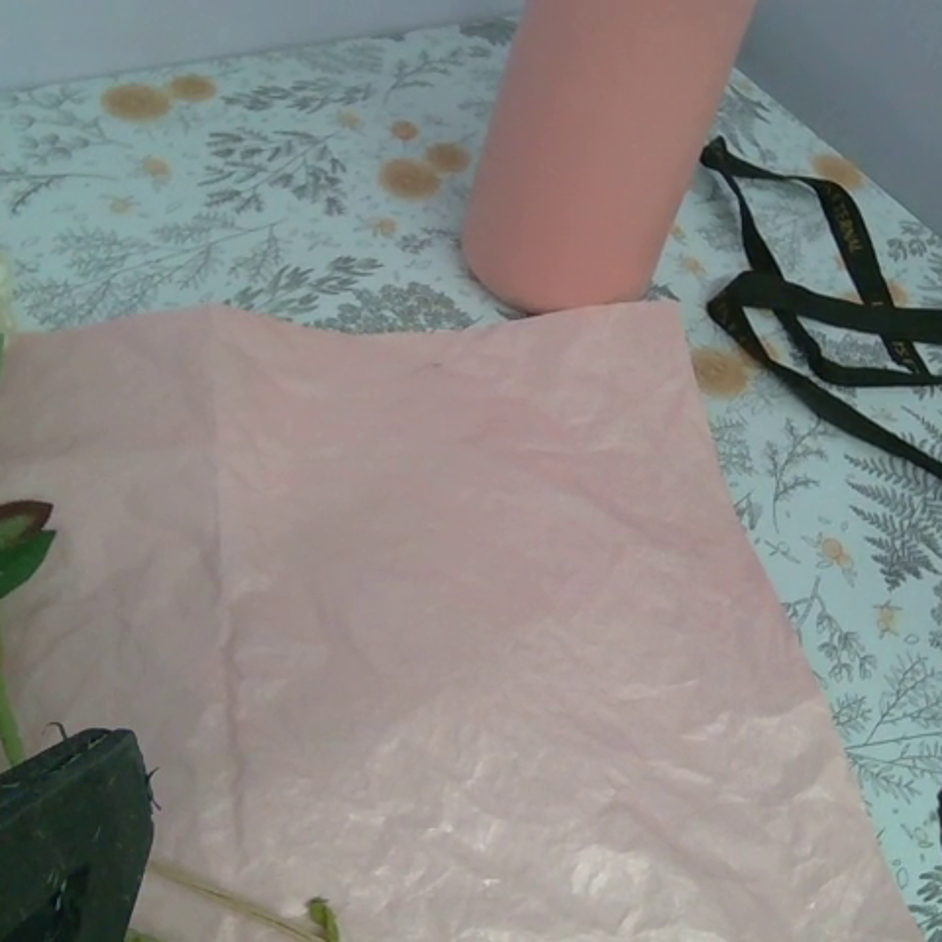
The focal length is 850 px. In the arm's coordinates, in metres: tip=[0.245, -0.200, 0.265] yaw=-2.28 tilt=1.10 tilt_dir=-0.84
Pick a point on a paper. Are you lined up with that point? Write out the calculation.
Paper: pixel (403, 597)
Spot straight below the gripper: below the picture
Gap right in the picture ≈ -0.004 m
Gap up in the picture ≈ 0.156 m
Picture right, in the arm's axes = (cos(yaw), sin(yaw)) = (cos(-2.28), sin(-2.28)) = (-0.651, -0.759)
Picture up, in the arm's axes = (-sin(yaw), cos(yaw)) = (0.759, -0.651)
Move = gap right × picture right + gap up × picture up = -0.004 × (-0.651, -0.759) + 0.156 × (0.759, -0.651) = (0.121, -0.099) m
Target = tip + move = (0.245, -0.200) + (0.121, -0.099) = (0.366, -0.299) m
Distance to move = √(0.121² + (-0.099)²) = 0.156 m
Lined up (within 0.02 m)? 0.156 ≥ 0.02, so no
